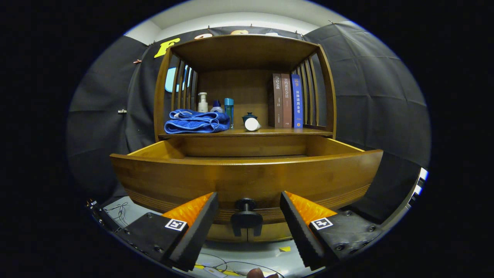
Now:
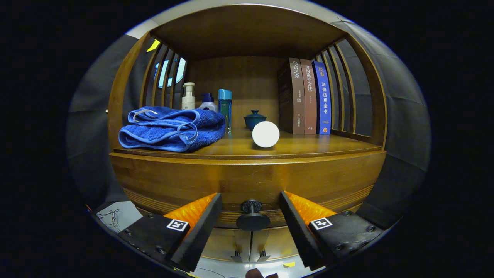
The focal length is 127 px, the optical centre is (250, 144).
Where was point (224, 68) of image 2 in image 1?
[226, 80]
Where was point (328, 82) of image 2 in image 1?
[302, 89]
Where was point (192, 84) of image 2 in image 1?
[205, 93]
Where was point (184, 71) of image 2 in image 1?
[196, 81]
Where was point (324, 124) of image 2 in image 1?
[297, 121]
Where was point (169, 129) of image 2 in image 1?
[202, 122]
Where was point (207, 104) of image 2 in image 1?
[216, 108]
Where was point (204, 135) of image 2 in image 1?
[220, 126]
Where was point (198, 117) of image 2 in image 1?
[217, 116]
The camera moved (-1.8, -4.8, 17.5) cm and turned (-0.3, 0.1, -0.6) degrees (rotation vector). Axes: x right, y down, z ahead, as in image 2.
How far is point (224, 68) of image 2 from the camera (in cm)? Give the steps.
Match in image 1: (226, 80)
Lens distortion: too large to triangulate
Estimated depth ≈ 42.2 cm
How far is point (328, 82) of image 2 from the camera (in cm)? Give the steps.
Match in image 1: (302, 89)
Lens distortion: too large to triangulate
Estimated depth ≈ 29.3 cm
